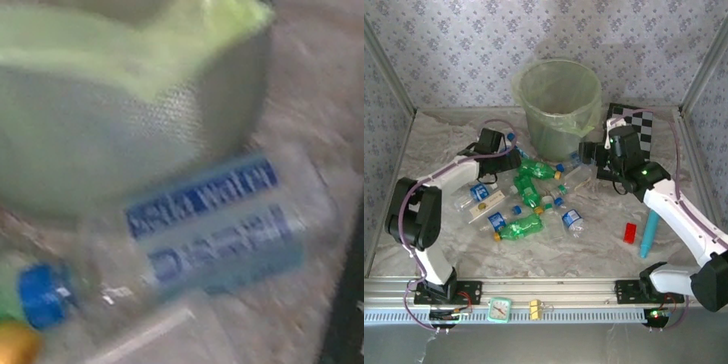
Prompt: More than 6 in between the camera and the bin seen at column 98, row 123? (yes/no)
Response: Yes.

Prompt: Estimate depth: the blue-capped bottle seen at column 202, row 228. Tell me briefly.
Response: 11.9 in from the camera.

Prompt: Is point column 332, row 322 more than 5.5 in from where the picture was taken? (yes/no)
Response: Yes.

